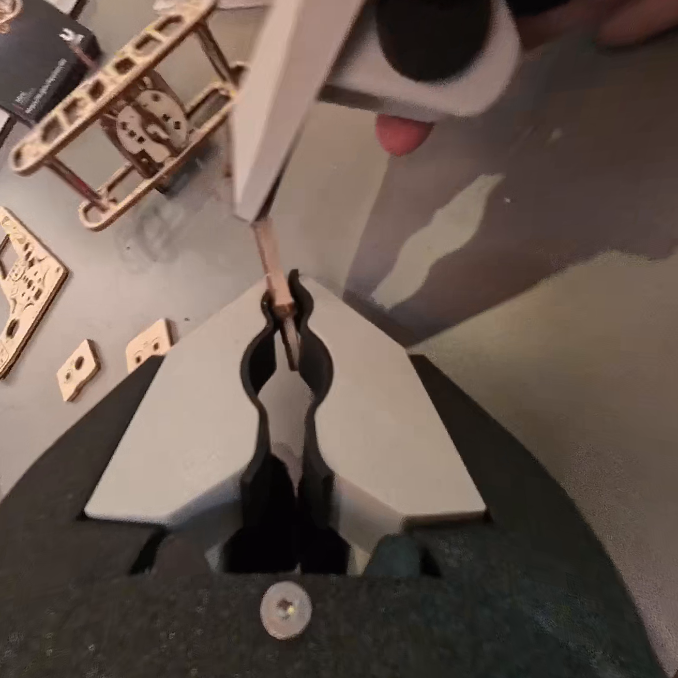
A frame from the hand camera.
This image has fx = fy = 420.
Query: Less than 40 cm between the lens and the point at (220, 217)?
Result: yep
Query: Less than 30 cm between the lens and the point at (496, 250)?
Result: yep
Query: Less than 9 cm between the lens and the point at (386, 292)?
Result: nope
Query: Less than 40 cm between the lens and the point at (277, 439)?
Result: yep
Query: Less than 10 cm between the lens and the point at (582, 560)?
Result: yep
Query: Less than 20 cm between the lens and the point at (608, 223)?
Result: yep
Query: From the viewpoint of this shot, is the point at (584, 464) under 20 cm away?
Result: yep
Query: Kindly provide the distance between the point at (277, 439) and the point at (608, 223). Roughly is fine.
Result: 13 cm
